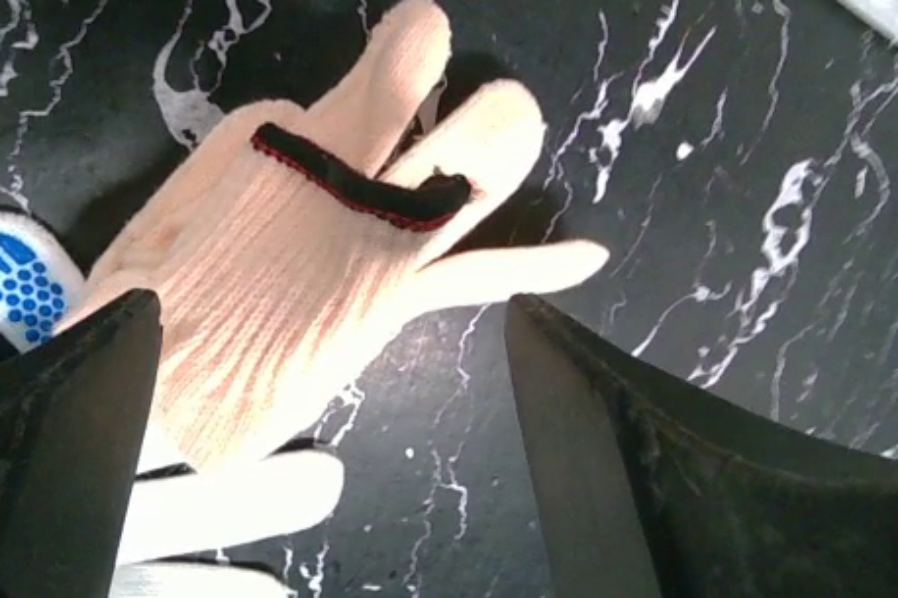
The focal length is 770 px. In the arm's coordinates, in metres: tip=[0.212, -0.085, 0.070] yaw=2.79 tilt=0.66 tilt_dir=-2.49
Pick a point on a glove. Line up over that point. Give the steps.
Glove: at (308, 251)
Spot straight below the gripper: (309, 281)
Gap right in the picture ≈ 0.001 m
Gap up in the picture ≈ 0.005 m
Picture right, in the arm's axes = (cos(yaw), sin(yaw)) = (cos(2.79), sin(2.79)) = (-0.939, 0.344)
Picture up, in the arm's axes = (-sin(yaw), cos(yaw)) = (-0.344, -0.939)
Move = gap right · picture right + gap up · picture up = 0.001 · (-0.939, 0.344) + 0.005 · (-0.344, -0.939) = (-0.003, -0.004) m
Target = tip + move = (0.212, -0.085) + (-0.003, -0.004) = (0.209, -0.089) m
Distance to move = √((-0.003)² + (-0.004)²) = 0.005 m
Lined up before moving (within 0.02 m)? 0.005 < 0.02, so yes
